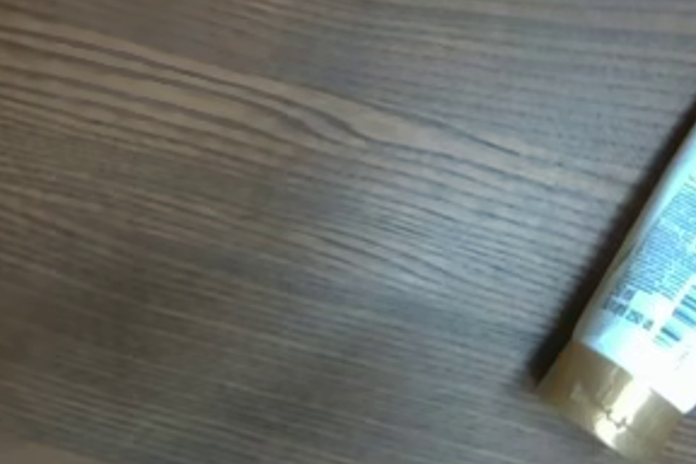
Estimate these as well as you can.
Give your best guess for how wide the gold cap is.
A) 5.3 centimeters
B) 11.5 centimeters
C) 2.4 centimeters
C
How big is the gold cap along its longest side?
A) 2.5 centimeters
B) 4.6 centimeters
B
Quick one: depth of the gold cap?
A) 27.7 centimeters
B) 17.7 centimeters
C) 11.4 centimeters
A
